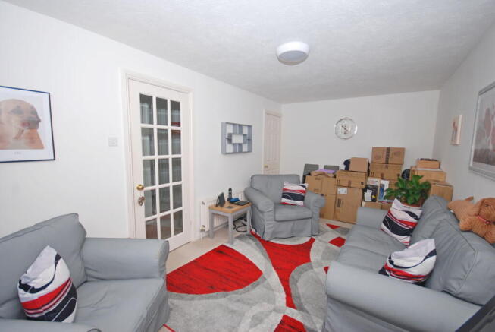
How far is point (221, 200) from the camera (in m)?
3.05
